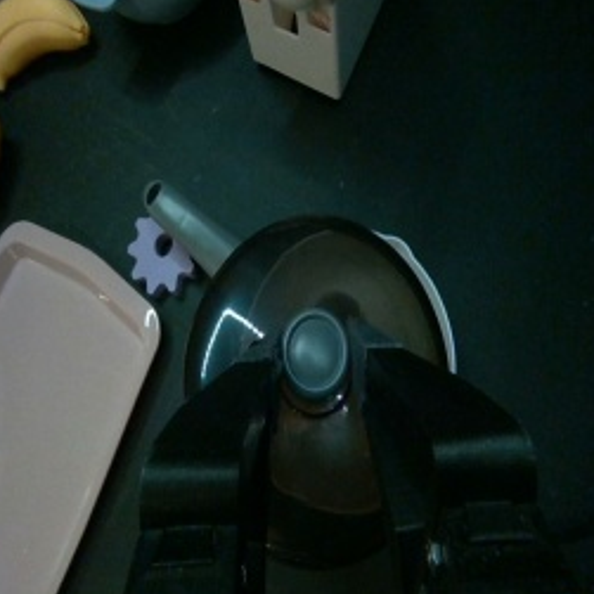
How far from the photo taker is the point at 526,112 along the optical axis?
0.776ft

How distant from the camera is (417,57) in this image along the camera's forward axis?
0.846 feet

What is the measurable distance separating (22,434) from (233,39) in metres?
0.257

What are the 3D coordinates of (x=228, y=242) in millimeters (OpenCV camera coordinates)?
(-41, -24, 223)

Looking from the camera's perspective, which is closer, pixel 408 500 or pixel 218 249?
pixel 408 500

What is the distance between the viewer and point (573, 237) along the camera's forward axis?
0.705 ft

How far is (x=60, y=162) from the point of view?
28.7cm

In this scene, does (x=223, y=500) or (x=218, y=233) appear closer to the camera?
(x=223, y=500)

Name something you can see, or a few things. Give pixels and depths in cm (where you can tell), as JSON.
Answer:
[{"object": "pot lid", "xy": [275, 292]}, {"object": "pan", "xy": [183, 226], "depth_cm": 22.4}, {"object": "purple gear", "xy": [162, 259], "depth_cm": 24.5}]

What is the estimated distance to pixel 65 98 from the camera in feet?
0.983

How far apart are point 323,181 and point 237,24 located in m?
0.127

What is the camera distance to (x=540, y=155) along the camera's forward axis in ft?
0.751

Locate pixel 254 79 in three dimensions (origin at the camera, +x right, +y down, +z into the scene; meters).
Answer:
(-0.032, -0.121, 0.275)

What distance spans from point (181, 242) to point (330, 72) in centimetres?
12.5

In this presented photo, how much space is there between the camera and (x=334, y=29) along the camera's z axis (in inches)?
8.41

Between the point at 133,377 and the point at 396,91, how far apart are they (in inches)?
8.80

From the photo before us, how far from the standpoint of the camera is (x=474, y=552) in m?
0.066

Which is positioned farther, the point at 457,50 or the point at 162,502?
the point at 457,50
